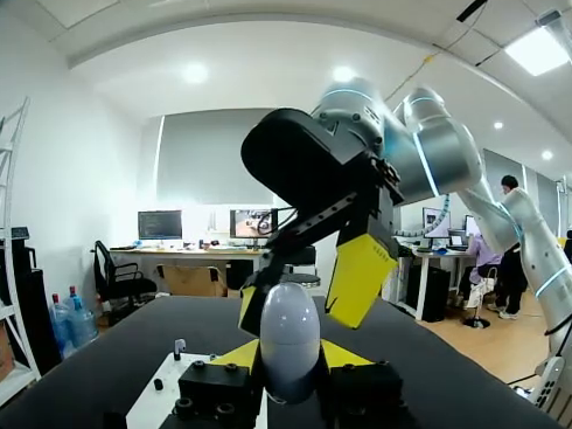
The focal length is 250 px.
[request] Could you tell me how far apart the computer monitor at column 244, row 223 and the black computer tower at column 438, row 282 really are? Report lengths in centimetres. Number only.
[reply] 208.2
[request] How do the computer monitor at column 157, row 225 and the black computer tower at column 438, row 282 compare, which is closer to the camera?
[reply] black computer tower
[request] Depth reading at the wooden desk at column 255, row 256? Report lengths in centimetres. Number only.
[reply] 213.8
